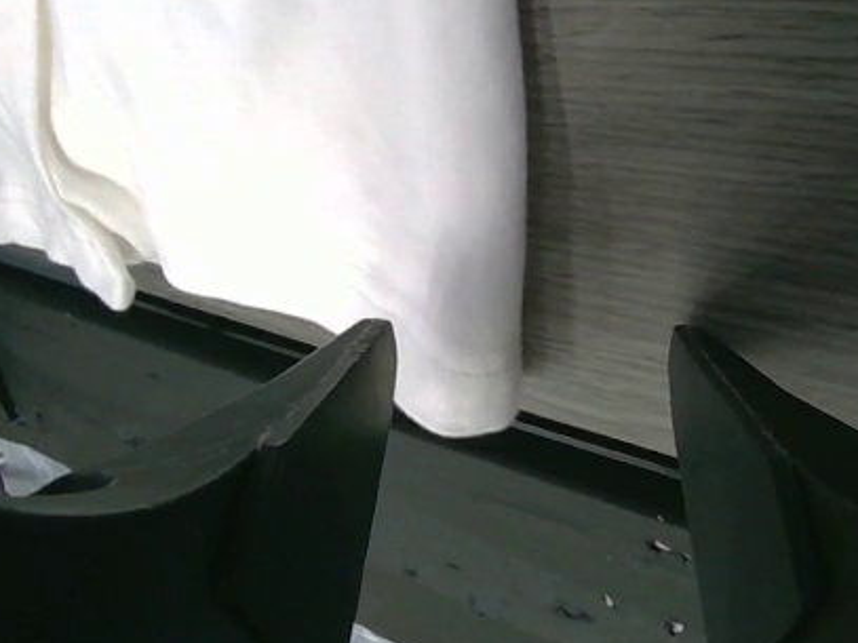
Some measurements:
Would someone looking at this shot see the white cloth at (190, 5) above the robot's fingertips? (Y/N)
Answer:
Y
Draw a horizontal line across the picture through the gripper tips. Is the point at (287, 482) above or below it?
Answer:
below
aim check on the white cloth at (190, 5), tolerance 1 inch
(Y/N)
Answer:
N
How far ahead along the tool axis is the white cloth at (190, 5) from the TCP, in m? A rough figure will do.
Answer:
0.06 metres
